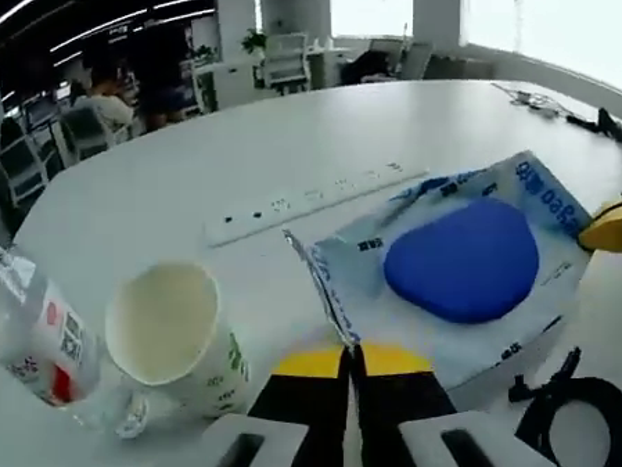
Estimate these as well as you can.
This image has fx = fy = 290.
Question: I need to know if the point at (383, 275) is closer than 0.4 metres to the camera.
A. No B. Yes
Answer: B

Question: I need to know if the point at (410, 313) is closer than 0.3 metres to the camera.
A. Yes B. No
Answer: A

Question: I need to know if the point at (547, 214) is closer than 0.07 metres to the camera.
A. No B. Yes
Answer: A

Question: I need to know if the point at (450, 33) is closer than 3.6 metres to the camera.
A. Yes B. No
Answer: A

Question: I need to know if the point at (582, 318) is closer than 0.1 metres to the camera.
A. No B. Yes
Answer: A

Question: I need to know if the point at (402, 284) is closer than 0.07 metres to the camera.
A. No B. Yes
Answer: A

